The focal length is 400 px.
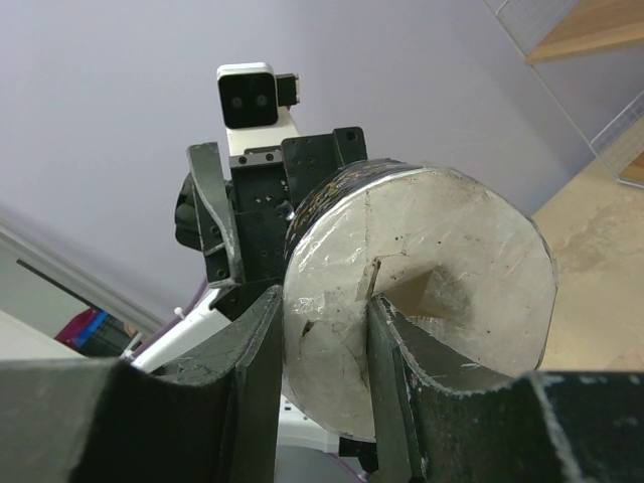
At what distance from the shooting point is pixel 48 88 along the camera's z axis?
615 mm

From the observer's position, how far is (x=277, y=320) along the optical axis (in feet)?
0.375

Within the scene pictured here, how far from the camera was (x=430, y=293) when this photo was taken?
13.0 cm

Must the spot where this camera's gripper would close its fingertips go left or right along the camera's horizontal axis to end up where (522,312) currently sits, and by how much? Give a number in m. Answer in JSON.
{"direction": "right", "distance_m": 0.068}

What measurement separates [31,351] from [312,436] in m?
2.846

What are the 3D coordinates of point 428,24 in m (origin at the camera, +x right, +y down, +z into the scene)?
(0.150, -0.342, 0.601)

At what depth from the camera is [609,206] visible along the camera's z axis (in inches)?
22.62

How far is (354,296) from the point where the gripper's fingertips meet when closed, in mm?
27

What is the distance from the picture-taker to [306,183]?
28.5 cm

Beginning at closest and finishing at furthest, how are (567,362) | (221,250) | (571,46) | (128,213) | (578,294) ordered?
(221,250) < (571,46) < (567,362) < (578,294) < (128,213)

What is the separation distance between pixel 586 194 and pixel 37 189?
2.995 feet

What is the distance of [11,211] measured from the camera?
688 millimetres

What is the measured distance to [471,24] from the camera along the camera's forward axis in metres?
0.604

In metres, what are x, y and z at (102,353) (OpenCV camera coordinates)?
(-1.615, 0.751, 2.778)

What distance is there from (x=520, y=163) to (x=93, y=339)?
9.880ft

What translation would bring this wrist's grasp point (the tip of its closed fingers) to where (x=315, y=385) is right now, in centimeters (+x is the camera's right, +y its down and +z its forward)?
(-0.3, 2.8, -1.9)

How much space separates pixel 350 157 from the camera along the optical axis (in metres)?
0.281

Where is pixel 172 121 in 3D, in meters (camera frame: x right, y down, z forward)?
(-0.256, -0.206, 0.641)

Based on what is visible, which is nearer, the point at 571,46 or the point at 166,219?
the point at 571,46

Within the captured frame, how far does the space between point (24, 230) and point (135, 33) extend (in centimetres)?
40.3

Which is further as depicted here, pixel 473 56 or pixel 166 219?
pixel 166 219

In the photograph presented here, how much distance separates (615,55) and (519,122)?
6.80 inches

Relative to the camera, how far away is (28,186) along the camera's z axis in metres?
0.672

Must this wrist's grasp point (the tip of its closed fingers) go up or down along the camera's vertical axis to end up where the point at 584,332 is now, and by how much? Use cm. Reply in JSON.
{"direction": "down", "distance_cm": 8.7}

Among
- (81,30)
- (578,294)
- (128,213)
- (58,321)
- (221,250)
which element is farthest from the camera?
(58,321)

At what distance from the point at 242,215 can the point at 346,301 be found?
0.566 ft
